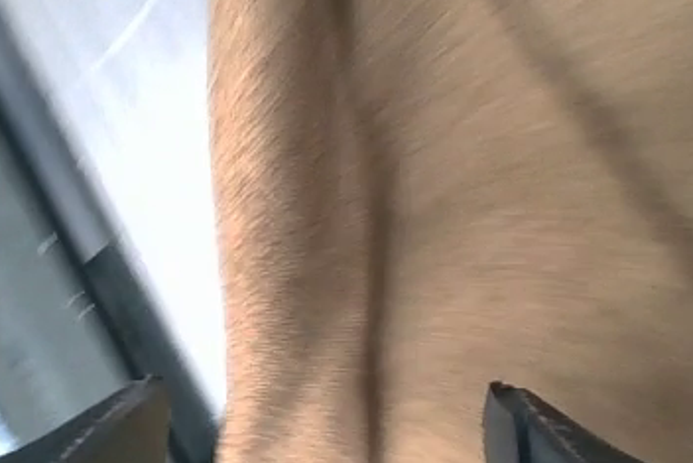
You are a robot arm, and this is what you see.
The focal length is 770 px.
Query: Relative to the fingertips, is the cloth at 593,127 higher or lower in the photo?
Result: In the photo, the cloth at 593,127 appears higher than the fingertips.
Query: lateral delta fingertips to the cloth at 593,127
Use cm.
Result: Close to 5.2 cm right.
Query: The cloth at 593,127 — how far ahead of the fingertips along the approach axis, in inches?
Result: Approximately 1.6 in.
